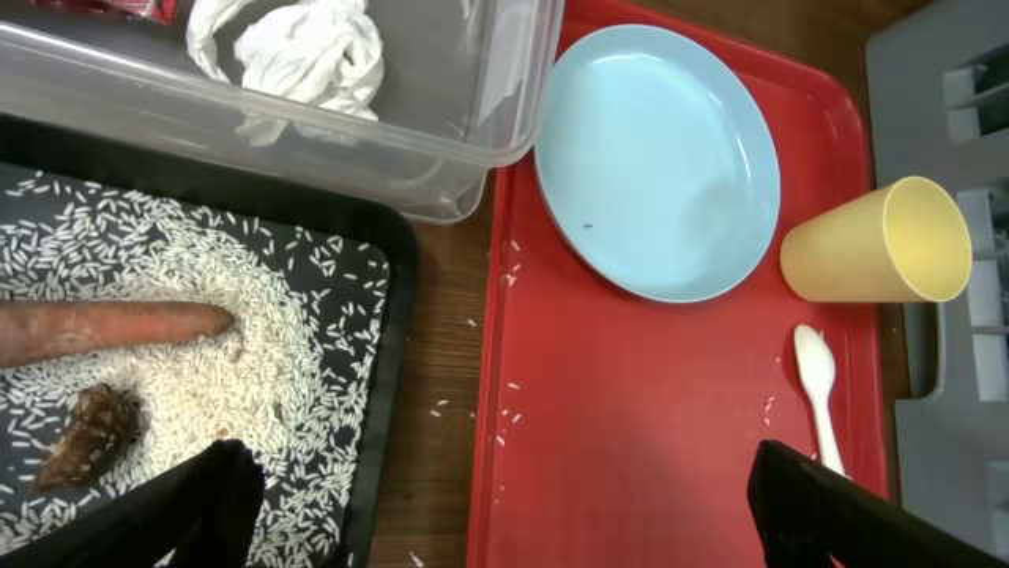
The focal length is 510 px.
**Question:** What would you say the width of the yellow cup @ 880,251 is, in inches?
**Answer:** 2.7

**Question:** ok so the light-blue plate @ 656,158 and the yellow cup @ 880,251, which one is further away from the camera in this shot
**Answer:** light-blue plate

